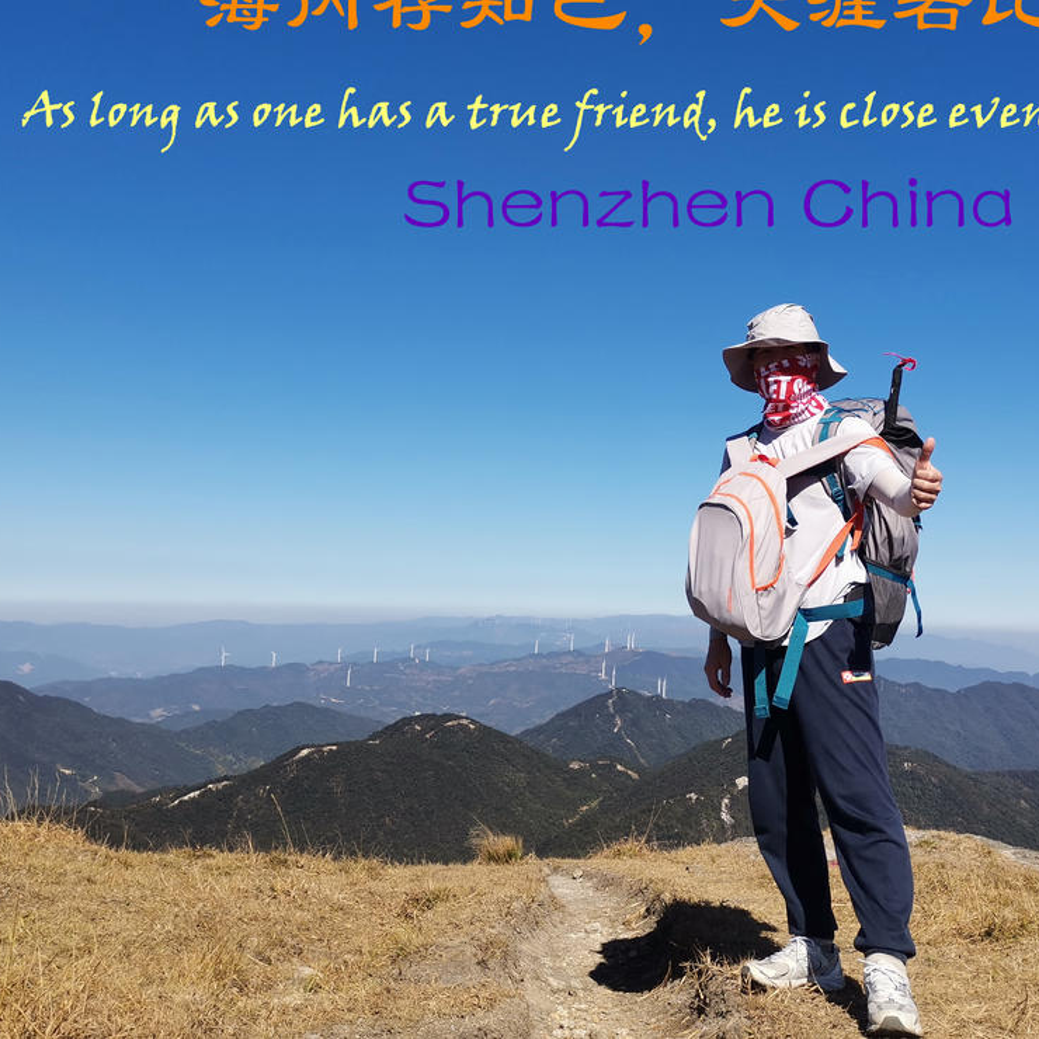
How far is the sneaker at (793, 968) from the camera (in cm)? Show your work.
Edges: (742, 971), (844, 976)
True span across the view ≈ 25.7 cm
Span in pixels = √((844 − 742)² + (976 − 971)²) = 102 px
Focal length ≈ 1270 px
Depth = focal length × true span ÷ span in pixels = 1270 × 25.7 ÷ 102 = 320.0 cm
